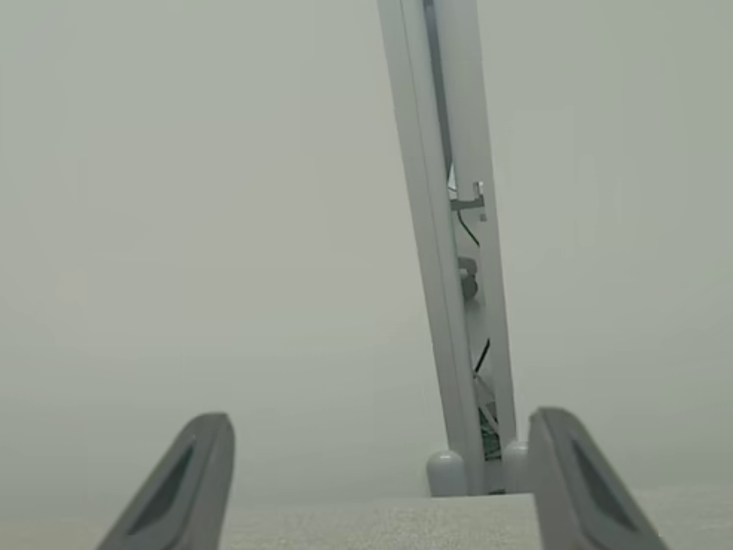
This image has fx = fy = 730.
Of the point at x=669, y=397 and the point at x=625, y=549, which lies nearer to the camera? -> the point at x=625, y=549
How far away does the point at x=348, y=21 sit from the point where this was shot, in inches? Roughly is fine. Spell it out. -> twenty-five inches
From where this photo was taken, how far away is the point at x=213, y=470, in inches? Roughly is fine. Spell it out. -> four inches
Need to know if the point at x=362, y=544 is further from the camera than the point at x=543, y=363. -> no
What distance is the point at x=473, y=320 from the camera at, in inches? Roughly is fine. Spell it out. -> twenty-eight inches
